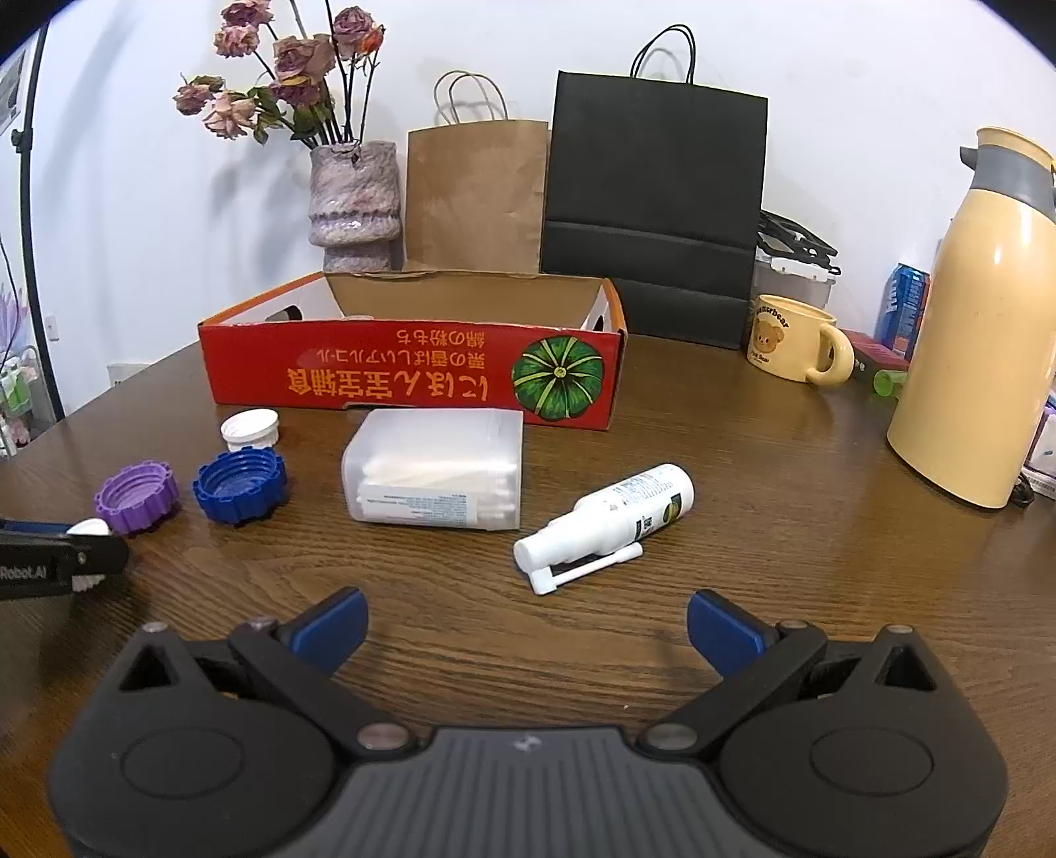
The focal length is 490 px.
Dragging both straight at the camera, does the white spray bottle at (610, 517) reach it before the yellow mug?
Yes
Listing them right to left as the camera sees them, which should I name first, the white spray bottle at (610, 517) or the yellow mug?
The yellow mug
